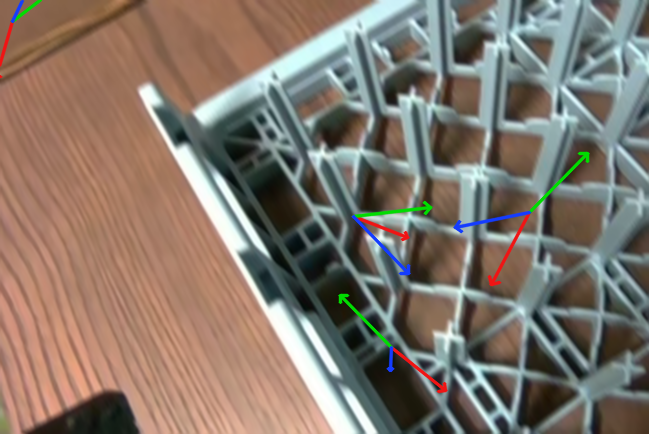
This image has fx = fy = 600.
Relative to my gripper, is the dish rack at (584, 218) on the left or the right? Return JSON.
{"result": "right"}
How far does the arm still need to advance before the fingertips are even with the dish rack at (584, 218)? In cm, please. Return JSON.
{"result_cm": 25.1}
